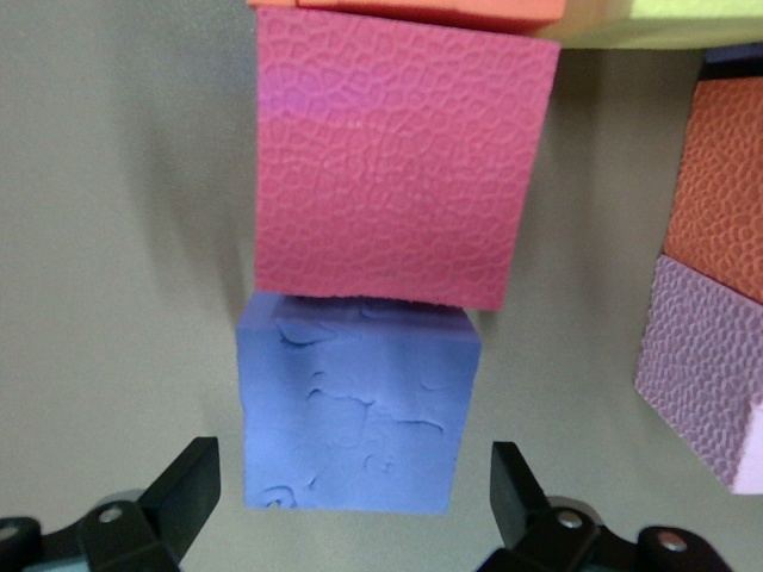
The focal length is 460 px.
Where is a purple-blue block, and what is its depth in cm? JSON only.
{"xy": [355, 386], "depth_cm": 11.5}
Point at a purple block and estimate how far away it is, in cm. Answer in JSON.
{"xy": [700, 366], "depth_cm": 15.0}
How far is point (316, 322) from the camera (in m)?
0.11
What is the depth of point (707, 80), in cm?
14.4
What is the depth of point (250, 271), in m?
0.17
